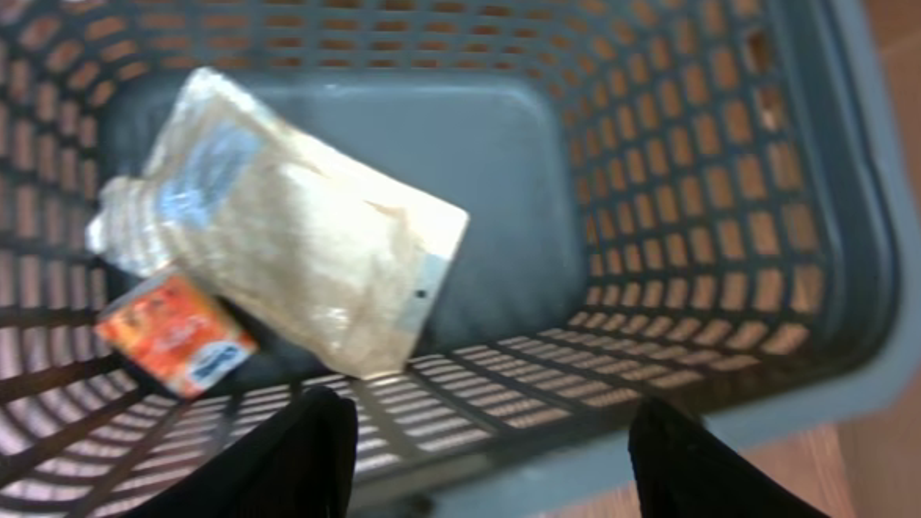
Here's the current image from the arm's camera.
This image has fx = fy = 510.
Horizontally, the grey plastic lattice basket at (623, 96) is offset from the gripper to the right.
The axial distance from the jaws to the grey plastic lattice basket is 32.5 cm.
